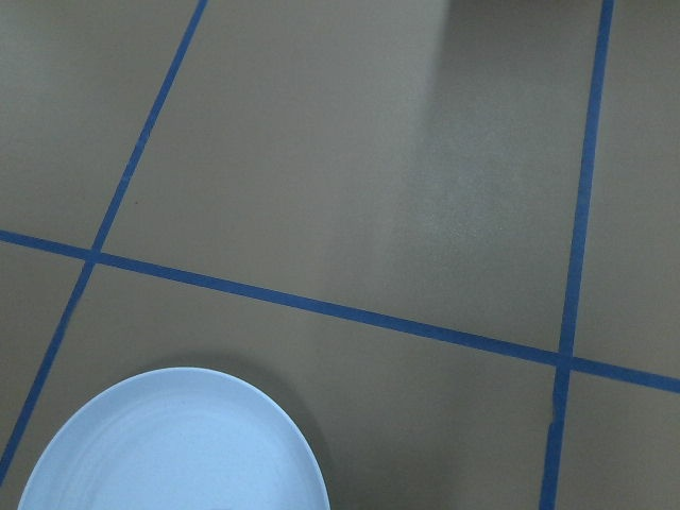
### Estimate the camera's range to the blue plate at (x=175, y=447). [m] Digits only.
0.371

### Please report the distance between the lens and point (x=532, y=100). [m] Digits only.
0.432

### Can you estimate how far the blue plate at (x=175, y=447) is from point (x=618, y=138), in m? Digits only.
0.435

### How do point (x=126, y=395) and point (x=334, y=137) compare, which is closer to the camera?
point (x=126, y=395)

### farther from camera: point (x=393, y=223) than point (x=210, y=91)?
No

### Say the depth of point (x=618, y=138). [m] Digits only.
0.411

